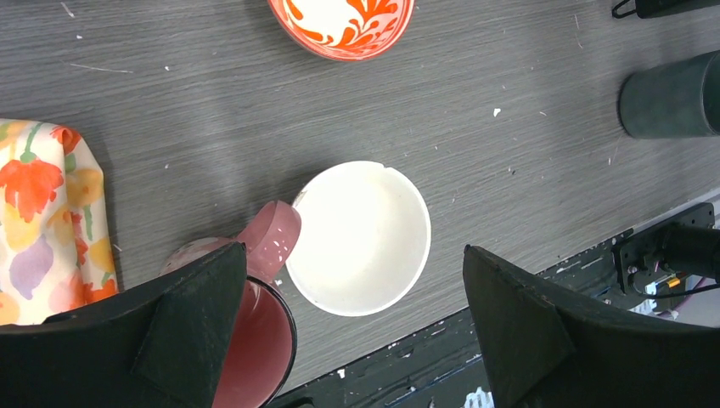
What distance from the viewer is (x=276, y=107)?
0.30 meters

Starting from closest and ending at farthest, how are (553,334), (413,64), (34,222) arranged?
1. (553,334)
2. (34,222)
3. (413,64)

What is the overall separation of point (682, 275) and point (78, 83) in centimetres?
73.6

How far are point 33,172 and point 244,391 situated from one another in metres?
0.17

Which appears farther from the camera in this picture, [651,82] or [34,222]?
[651,82]

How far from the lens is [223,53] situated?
28.3 cm

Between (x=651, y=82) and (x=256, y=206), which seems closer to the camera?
(x=256, y=206)

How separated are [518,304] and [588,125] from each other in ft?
1.39

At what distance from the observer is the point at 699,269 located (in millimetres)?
446

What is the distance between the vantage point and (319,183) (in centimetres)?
26.0

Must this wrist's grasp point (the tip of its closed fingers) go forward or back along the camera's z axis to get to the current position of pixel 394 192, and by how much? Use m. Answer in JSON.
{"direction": "forward", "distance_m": 0.141}

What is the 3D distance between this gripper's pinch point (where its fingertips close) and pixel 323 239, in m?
0.16

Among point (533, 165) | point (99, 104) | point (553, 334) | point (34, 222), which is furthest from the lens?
point (533, 165)

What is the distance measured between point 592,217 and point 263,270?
41.8 centimetres

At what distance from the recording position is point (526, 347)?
9.3 cm

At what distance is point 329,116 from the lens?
1.044 feet

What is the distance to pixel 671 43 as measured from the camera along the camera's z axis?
470mm

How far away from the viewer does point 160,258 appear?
0.28 meters

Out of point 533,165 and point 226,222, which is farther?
point 533,165

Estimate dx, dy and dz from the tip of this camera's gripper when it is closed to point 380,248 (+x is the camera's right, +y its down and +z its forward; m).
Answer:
(0.021, 0.018, 0.165)

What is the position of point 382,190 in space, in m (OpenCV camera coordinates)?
(0.018, -0.013, 0.294)

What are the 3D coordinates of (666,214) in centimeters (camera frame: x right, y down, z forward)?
(42.1, 1.1, 49.8)

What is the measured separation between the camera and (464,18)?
1.172ft

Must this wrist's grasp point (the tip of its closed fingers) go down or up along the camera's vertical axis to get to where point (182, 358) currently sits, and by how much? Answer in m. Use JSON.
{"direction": "down", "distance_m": 0.022}

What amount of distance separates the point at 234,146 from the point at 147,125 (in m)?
0.06

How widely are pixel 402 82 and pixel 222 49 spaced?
157mm

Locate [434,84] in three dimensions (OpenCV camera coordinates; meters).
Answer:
(0.072, -0.117, 0.352)
